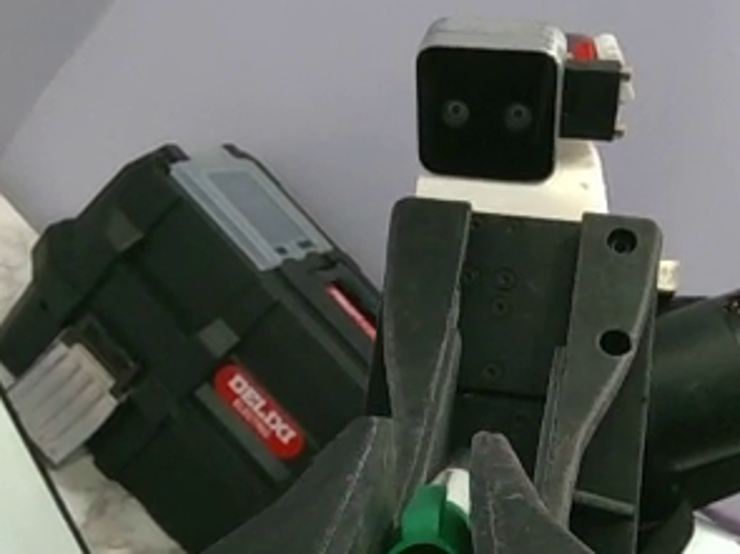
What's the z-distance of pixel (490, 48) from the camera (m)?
about 0.269m
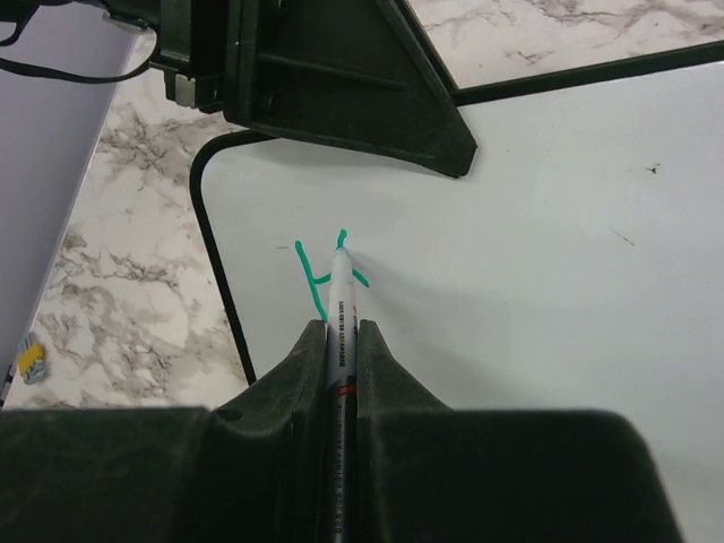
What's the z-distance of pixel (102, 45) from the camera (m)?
about 0.524m
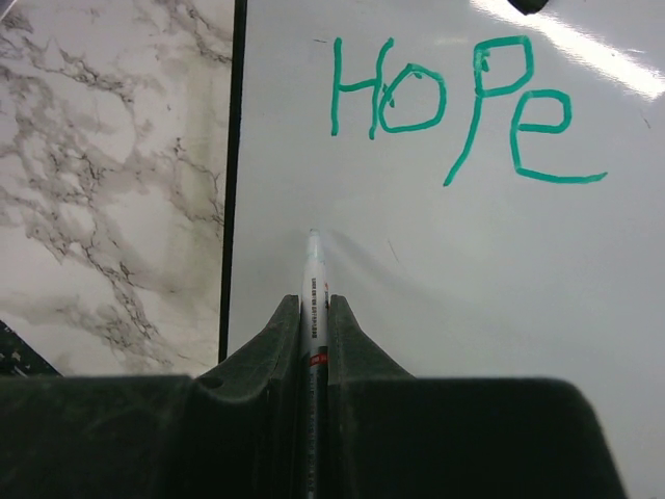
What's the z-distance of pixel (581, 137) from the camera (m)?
about 0.165m
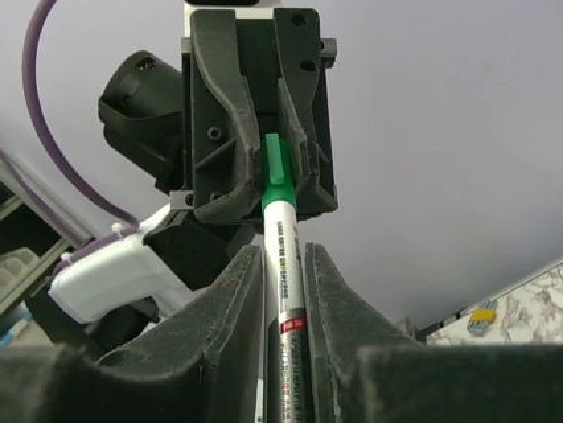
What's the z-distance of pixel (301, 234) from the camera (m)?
about 0.776m
